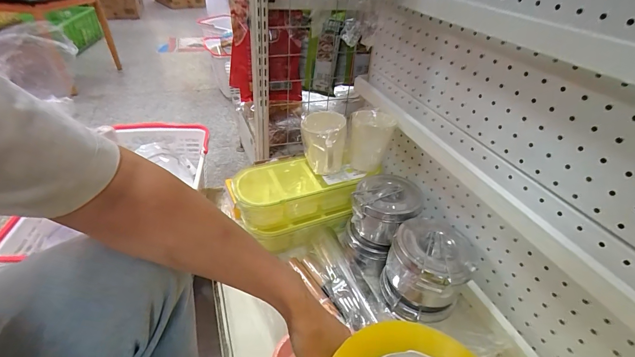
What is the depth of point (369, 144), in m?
0.58
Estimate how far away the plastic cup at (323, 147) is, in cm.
58.3
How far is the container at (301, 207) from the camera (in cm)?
63.9
